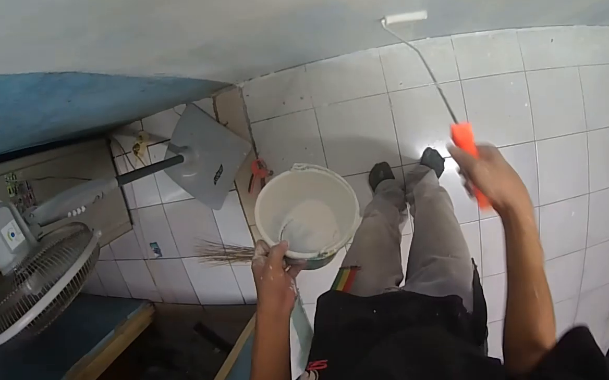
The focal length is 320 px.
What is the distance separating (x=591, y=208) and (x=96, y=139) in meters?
2.248

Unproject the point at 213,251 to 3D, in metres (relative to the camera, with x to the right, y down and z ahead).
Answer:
(-0.424, 0.286, 1.439)

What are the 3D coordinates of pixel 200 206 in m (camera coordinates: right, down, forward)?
(-0.464, 0.078, 1.375)

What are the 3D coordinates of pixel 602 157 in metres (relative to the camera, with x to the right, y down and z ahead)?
(1.259, -0.120, 0.920)

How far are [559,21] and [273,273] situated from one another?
1.294 metres

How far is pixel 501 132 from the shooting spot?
3.436ft

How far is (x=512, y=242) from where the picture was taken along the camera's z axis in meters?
0.349

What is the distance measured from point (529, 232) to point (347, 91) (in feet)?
3.098

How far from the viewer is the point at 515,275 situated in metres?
0.345

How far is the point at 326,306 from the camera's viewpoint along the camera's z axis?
0.514 meters

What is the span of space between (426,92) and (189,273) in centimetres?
134.9

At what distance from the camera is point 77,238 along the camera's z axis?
1.796 ft

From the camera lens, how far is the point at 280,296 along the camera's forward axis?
1.541 ft

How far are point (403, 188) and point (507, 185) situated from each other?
2.756ft

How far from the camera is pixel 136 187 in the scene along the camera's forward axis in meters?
1.440

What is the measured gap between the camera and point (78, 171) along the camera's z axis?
44.79 inches

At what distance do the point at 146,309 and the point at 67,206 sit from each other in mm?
1206

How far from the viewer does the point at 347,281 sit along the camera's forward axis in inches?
21.76
